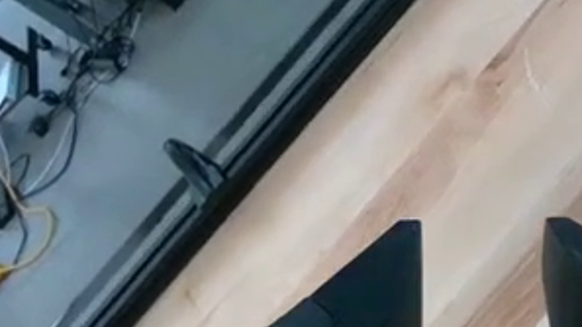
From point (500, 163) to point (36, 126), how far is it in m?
2.980

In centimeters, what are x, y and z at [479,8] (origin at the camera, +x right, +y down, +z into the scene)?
(12.0, -10.0, 39.1)

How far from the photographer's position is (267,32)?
89.56 inches

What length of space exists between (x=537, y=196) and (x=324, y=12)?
1.874 meters

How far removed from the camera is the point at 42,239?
2.528 metres

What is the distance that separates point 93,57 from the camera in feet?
9.874

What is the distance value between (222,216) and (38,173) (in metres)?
2.559

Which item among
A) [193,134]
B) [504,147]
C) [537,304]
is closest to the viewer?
[537,304]

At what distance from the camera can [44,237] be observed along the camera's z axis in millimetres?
2528

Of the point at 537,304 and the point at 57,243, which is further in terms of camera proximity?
the point at 57,243

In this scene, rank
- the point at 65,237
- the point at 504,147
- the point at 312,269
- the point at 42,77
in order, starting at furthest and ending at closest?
the point at 42,77 > the point at 65,237 > the point at 312,269 > the point at 504,147

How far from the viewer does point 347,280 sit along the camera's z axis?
0.267 ft

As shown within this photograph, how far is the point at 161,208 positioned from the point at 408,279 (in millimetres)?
2120

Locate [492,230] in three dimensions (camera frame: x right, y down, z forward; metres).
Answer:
(0.102, 0.034, 0.312)

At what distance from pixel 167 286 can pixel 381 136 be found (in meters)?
0.186

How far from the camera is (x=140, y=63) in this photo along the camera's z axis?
277.1 centimetres

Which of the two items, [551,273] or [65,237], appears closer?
[551,273]

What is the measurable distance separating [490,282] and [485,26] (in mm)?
167

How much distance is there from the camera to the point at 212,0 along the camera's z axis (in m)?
2.648

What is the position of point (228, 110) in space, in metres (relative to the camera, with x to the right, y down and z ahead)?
(-0.196, -0.177, 2.198)

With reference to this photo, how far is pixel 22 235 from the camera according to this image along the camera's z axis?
2645 mm

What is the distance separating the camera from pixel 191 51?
2544 mm

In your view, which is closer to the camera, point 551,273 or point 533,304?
point 551,273
